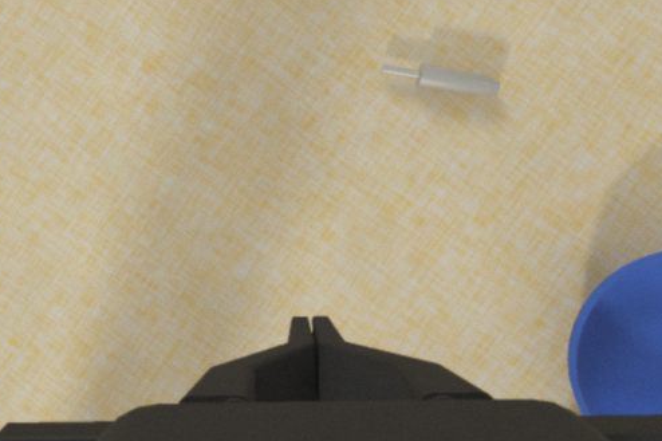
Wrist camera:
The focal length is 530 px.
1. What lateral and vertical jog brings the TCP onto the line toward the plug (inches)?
Right 2.7 inches and up 3.7 inches
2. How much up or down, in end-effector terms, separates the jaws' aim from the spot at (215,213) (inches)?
Up 1.3 inches
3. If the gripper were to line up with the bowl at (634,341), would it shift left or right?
Right
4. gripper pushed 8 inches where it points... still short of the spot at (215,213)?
No
